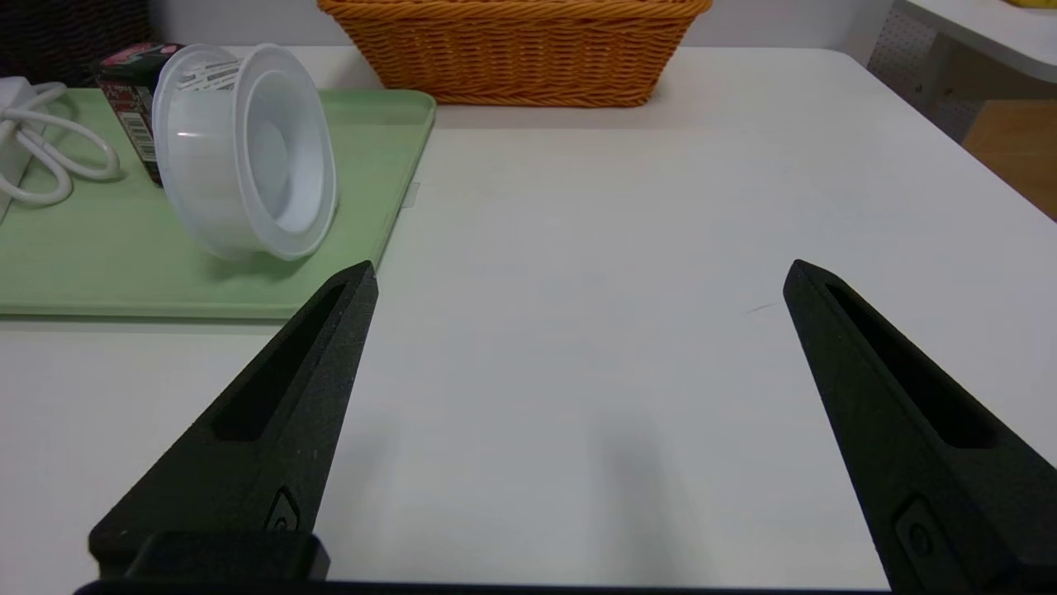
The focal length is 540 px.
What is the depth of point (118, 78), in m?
0.302
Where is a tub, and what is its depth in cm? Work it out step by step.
Location: (243, 153)
Edges: (243, 59), (245, 256)
Span in pixels = √((245 − 243)² + (256 − 59)²) = 197 px
Real span ≈ 9.1 cm
Depth = focal length × real span / span in pixels = 540 × 9.1 / 197 = 24.9 cm
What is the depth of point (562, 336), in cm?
25.7
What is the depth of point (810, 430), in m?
0.217
